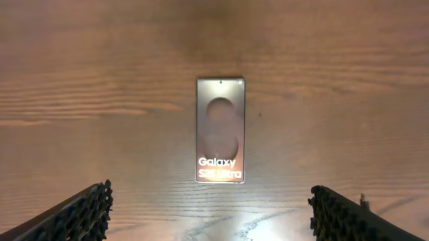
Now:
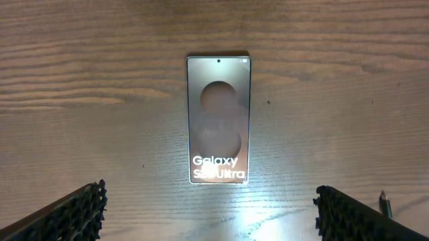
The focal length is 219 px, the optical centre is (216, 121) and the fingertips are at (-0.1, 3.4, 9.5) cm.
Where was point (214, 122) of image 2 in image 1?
[217, 130]
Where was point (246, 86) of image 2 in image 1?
[241, 101]
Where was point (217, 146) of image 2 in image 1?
[219, 150]
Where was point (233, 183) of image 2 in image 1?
[232, 182]
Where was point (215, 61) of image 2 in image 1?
[218, 82]
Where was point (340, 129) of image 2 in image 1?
[318, 138]
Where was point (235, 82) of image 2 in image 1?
[233, 98]
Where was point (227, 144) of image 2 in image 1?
[227, 148]
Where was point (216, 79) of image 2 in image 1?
[218, 96]
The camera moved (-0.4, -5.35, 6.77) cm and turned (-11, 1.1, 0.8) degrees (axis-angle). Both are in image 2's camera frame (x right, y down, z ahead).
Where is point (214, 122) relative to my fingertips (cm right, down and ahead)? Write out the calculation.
In image 1: (217, 130)
Lens distortion: small
With the camera's turn undone = (217, 130) rotated by (11, -1.1, -0.8) degrees = (213, 88)
Shift in y = 88 - 122 = -34 px
Pixels from centre = 88 - 121 = -33 px
Depth = (focal length * move down - pixels from centre * move ahead) / shift = (219 * (-5.35) - (-33) * 6.77) / (-34) = (-1171.65 - (-223.41)) / (-34) = -948.24 / (-34) = 27.9 cm
Right of the camera = (x - centre x) * depth / focal length = (214 - 216) * 27.9 / 219 = -0.3 cm
Down from the camera = (y - centre y) * depth / focal length = (122 - 121) * 27.9 / 219 = 0.1 cm
From the fingertips = (right, down, depth) - fingertips = (-0.3, 0.1, 27.9) - (-0.1, 3.4, 9.5) = (-0.2, -3.3, 18.4) cm
Between the fingers? no
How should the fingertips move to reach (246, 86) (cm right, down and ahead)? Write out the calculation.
In image 1: (241, 101)
Lens distortion: small
With the camera's turn undone = (241, 101) rotated by (11, -1.1, -0.8) degrees = (237, 57)
Shift in y = 57 - 86 = -29 px
Pixels from centre = 57 - 121 = -64 px
Depth = (focal length * move down - pixels from centre * move ahead) / shift = (219 * (-5.35) - (-64) * 6.77) / (-29) = (-1171.65 - (-433.28)) / (-29) = -738.37 / (-29) = 25.5 cm
Right of the camera = (x - centre x) * depth / focal length = (246 - 216) * 25.5 / 219 = 3.5 cm
Down from the camera = (y - centre y) * depth / focal length = (86 - 121) * 25.5 / 219 = -4.1 cm
From the fingertips = (right, down, depth) - fingertips = (3.5, -4.1, 25.5) - (-0.1, 3.4, 9.5) = (3.6, -7.5, 16.0) cm
Between the fingers? no
